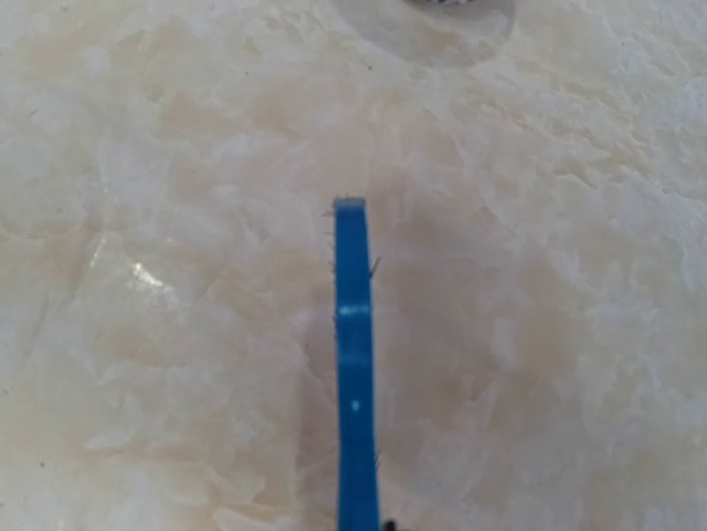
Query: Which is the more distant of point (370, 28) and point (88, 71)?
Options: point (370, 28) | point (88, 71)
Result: point (370, 28)
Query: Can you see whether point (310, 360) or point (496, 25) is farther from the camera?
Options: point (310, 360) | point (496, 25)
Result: point (496, 25)
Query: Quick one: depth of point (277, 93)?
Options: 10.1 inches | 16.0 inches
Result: 10.1 inches
